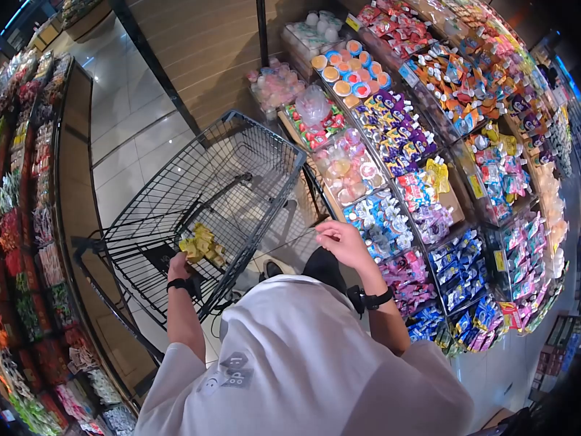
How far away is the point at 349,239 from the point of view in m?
0.470

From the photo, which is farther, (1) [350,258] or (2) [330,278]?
(2) [330,278]

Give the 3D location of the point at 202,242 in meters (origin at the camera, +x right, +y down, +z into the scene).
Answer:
(-0.433, 0.124, 1.039)

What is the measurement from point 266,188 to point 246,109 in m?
0.557

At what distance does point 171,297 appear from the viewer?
1.655ft

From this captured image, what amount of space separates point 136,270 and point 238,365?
2.061 feet

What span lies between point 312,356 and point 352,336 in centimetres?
7.9

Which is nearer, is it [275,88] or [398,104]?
[398,104]

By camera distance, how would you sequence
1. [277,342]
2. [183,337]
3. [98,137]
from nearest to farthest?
[277,342] < [183,337] < [98,137]

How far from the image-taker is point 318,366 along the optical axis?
9.65 inches

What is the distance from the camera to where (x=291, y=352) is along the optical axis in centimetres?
27.5

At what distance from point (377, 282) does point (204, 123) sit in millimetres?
1317

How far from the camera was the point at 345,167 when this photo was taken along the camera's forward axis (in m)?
0.900

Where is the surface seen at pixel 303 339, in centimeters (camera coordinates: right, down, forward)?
(2.2, 18.3, 30.2)

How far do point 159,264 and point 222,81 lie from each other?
97.1cm

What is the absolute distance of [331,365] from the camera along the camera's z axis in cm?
24.5

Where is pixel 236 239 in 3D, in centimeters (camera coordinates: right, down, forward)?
(-27.5, 10.7, 111.1)

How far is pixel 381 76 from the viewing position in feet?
2.229

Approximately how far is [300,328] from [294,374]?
9.9 cm

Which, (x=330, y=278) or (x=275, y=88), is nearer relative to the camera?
(x=330, y=278)

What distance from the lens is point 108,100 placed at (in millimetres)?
1460

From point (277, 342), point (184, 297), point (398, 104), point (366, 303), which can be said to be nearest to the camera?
point (277, 342)

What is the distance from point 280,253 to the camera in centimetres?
147.1
